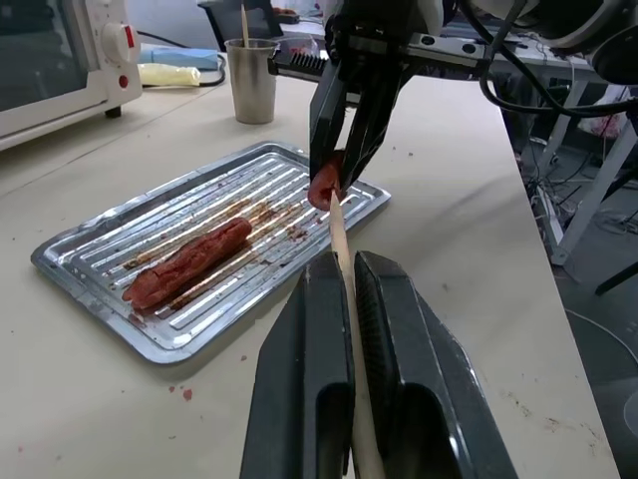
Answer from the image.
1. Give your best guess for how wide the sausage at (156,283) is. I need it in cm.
1.9 cm
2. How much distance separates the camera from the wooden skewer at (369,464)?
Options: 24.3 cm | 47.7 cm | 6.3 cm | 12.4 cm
6.3 cm
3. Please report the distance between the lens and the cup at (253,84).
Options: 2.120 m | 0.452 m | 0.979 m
0.452 m
